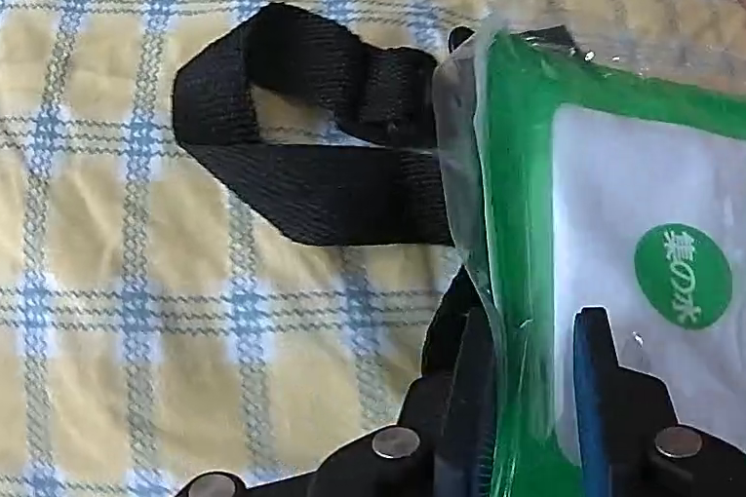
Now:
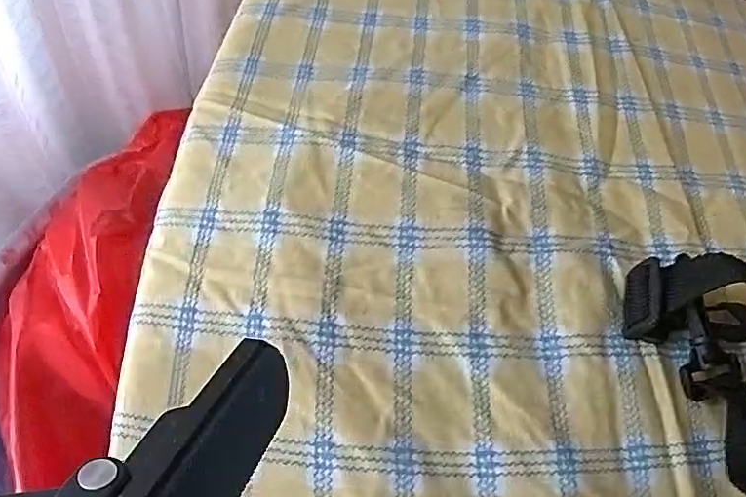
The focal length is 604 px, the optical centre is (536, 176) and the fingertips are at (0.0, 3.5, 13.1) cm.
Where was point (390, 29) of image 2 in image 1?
out of view
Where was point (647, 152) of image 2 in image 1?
out of view
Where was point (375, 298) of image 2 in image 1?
[111, 82]
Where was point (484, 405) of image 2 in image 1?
[244, 227]
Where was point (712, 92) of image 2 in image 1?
out of view
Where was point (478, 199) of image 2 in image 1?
out of view
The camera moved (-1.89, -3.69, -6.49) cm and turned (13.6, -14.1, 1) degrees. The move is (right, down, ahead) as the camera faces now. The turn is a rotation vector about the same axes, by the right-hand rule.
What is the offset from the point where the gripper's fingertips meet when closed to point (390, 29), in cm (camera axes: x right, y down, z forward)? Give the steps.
Match in image 1: out of view, so can't triangulate
Depth by eye ≈ 32.3 cm
Right of the camera ≈ -8.1 cm
Down from the camera ≈ -8.2 cm
From the fingertips = (right, down, depth) − fingertips = (-8.1, -8.2, 32.3) − (0.0, 3.5, 13.1) = (-8.1, -11.7, 19.2) cm
If I closed now, would that point be between the fingertips? no
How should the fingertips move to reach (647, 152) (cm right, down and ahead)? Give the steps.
Match in image 1: out of view, so can't triangulate
Depth by eye ≈ 31.3 cm
Right of the camera = (x − centre x) × depth ÷ focal length = (647 − 536) × 31.3 ÷ 604 = 5.8 cm
Down from the camera = (y − centre y) × depth ÷ focal length = (152 − 176) × 31.3 ÷ 604 = -1.2 cm
From the fingertips = (right, down, depth) − fingertips = (5.8, -1.2, 31.3) − (0.0, 3.5, 13.1) = (5.8, -4.7, 18.2) cm
If I closed now, would that point be between the fingertips? no
